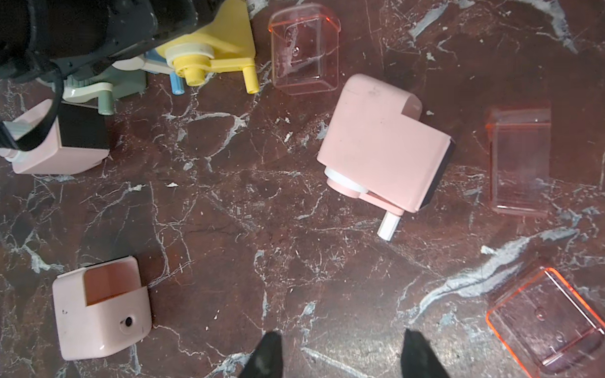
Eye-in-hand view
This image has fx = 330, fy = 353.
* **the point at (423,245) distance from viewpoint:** 10 in.
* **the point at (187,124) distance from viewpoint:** 14 in.
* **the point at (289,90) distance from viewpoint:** 12 in.
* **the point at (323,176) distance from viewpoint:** 11 in.
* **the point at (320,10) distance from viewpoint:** 10 in.
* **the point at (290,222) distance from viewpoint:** 12 in.
